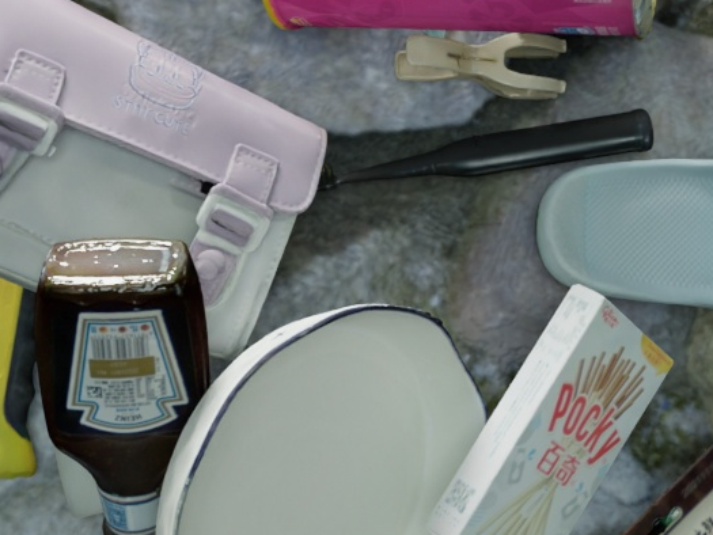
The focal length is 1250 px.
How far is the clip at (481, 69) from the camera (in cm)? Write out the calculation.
Edge pixels: (395, 54), (562, 53)
Actual span across the line of sight ≈ 9.9 cm
Span in the image = sqrt((562 - 395)^2 + (54 - 53)^2) = 167 px
Depth = focal length * actual span / span in the image = 1250 * 9.9 / 167 = 74.1 cm
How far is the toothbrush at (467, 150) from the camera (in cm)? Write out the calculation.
Edge pixels: (318, 184), (652, 128)
Actual span across the line of sight ≈ 20.0 cm
Span in the image = sqrt((652 - 318)^2 + (184 - 128)^2) = 339 px
Depth = focal length * actual span / span in the image = 1250 * 20.0 / 339 = 73.7 cm
